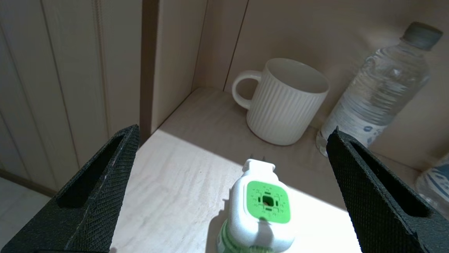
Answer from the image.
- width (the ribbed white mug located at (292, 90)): 114mm
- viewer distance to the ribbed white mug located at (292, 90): 302mm
